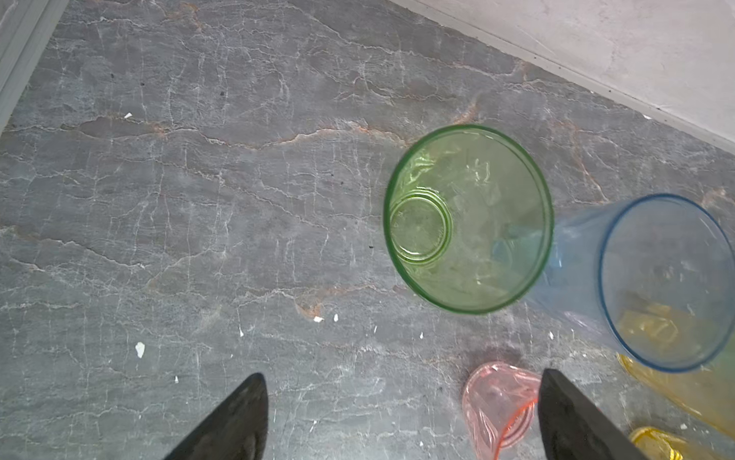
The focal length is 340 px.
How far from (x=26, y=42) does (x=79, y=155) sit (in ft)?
0.308

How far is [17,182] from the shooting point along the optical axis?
0.929 ft

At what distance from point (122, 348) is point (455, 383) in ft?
0.844

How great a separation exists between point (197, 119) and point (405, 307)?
0.224m

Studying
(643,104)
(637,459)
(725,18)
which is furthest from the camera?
(643,104)

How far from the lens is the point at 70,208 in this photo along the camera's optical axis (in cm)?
28.3

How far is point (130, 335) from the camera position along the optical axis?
28.2 cm

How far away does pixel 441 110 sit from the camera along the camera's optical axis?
11.70 inches

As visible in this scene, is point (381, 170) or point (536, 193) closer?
point (536, 193)

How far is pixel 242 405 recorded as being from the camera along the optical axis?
86 millimetres

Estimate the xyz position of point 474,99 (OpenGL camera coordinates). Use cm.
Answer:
(10.1, 11.4, -29.9)

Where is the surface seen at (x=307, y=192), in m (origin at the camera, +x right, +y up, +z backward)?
(-0.048, 0.031, -0.290)

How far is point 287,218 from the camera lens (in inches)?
11.37

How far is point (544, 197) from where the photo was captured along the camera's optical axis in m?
0.158

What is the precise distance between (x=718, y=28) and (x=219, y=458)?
0.385 meters

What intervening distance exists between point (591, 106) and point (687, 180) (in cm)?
12.3

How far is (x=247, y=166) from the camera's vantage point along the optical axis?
28.9cm

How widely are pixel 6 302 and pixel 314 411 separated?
0.232 metres

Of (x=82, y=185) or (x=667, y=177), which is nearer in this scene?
(x=82, y=185)

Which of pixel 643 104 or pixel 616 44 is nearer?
pixel 616 44

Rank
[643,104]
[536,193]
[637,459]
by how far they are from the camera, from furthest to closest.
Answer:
1. [643,104]
2. [536,193]
3. [637,459]

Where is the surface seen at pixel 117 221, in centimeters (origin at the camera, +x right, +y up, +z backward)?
(-18.8, 0.7, -28.4)

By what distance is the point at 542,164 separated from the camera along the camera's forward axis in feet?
0.986
